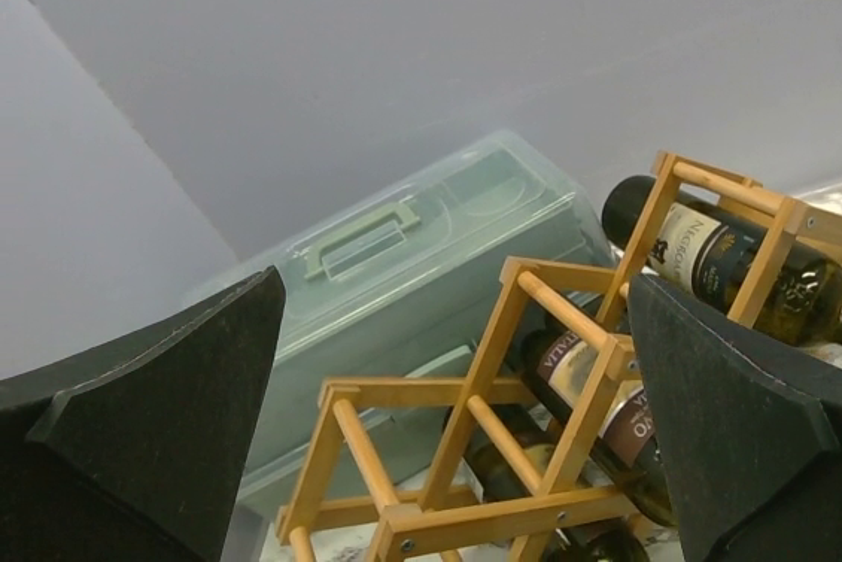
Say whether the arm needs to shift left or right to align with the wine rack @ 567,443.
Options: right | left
right
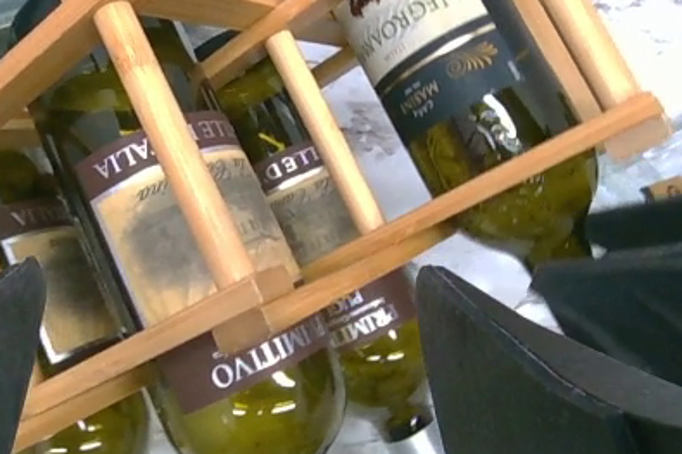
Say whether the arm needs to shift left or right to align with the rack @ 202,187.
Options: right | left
left
